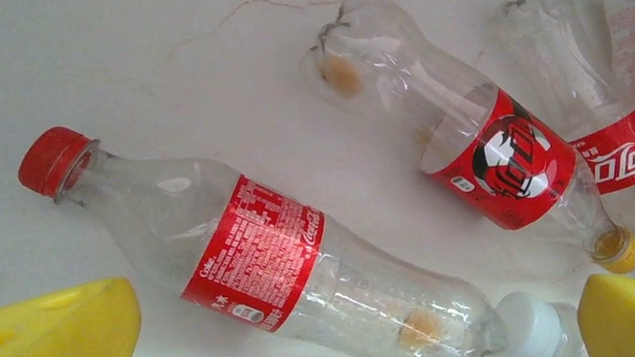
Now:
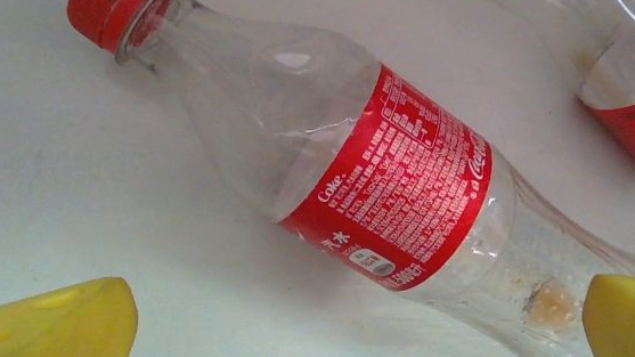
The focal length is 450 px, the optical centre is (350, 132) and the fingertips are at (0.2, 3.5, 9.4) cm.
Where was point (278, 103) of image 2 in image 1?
[168, 216]
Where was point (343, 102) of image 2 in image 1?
[210, 208]
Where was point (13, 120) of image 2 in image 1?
out of view
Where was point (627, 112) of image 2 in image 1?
[443, 174]
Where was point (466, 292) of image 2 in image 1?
[318, 323]
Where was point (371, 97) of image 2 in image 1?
[229, 202]
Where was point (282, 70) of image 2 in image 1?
[169, 192]
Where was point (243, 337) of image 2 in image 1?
out of view
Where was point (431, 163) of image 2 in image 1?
[274, 239]
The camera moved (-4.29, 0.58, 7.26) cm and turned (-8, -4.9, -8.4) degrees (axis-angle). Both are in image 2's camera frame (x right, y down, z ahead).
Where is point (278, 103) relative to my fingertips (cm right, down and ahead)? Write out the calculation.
Match in image 1: (168, 216)
Lens distortion: small
Without the rotation = (168, 216) rotated by (8, 4.9, 8.4) degrees = (208, 127)
Shift in x = 208 - 278 = -70 px
Pixels from centre = 208 - 350 = -142 px
Depth = (focal length * move right - pixels from centre * move ahead) / shift = (450 * (-4.29) - (-142) * 7.26) / (-70) = (-1930.5 - (-1030.92)) / (-70) = -899.58 / (-70) = 12.9 cm
Right of the camera = (x - centre x) * depth / focal length = (278 - 350) * 12.9 / 450 = -2.1 cm
Down from the camera = (y - centre y) * depth / focal length = (103 - 132) * 12.9 / 450 = -0.8 cm
From the fingertips = (right, down, depth) - fingertips = (-2.1, -0.8, 12.9) - (0.2, 3.5, 9.4) = (-2.3, -4.3, 3.5) cm
Between the fingers? no
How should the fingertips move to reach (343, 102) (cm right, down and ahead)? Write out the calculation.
Match in image 1: (210, 208)
Lens distortion: small
Without the rotation = (210, 208) rotated by (8, 4.9, 8.4) degrees = (248, 126)
Shift in x = 248 - 343 = -95 px
Pixels from centre = 248 - 350 = -102 px
Depth = (focal length * move right - pixels from centre * move ahead) / shift = (450 * (-4.29) - (-102) * 7.26) / (-95) = (-1930.5 - (-740.52)) / (-95) = -1189.98 / (-95) = 12.5 cm
Right of the camera = (x - centre x) * depth / focal length = (343 - 350) * 12.5 / 450 = -0.2 cm
Down from the camera = (y - centre y) * depth / focal length = (102 - 132) * 12.5 / 450 = -0.8 cm
From the fingertips = (right, down, depth) - fingertips = (-0.2, -0.8, 12.5) - (0.2, 3.5, 9.4) = (-0.4, -4.3, 3.1) cm
Between the fingers? no
